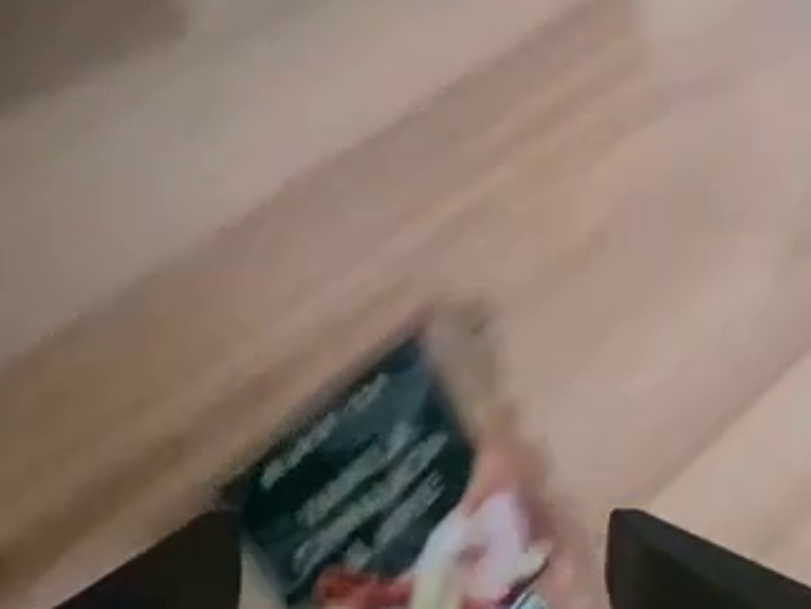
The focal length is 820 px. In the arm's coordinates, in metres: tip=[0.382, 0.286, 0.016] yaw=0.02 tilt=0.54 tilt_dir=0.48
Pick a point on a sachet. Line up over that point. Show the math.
Sachet: at (399, 592)
Where the gripper would land: (358, 519)
Error right in the picture ≈ 0.009 m
Error up in the picture ≈ -0.014 m
Picture right, in the arm's axes = (cos(yaw), sin(yaw)) = (cos(0.02), sin(0.02)) = (1.000, 0.020)
Picture up, in the arm's axes = (-sin(yaw), cos(yaw)) = (-0.020, 1.000)
Move = error right * picture right + error up * picture up = 0.009 * (1.000, 0.020) + (-0.014) * (-0.020, 1.000) = (0.009, -0.014) m
Target = tip + move = (0.382, 0.286) + (0.009, -0.014) = (0.391, 0.272) m
Length of the move = sqrt(0.009^2 + (-0.014)^2) = 0.017 m
Lined up already (within 0.02 m)? 0.017 < 0.02, so yes
